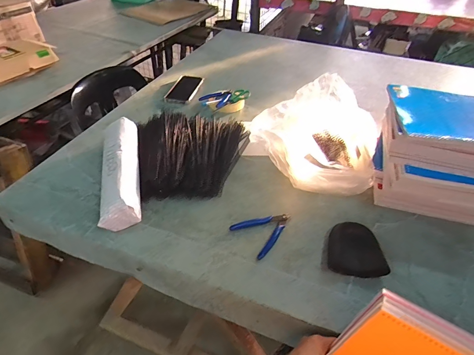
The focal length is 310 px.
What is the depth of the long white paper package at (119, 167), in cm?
65.2
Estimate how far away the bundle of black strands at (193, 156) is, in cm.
70.3
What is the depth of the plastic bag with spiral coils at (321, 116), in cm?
70.9
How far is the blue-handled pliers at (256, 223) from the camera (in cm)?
59.2
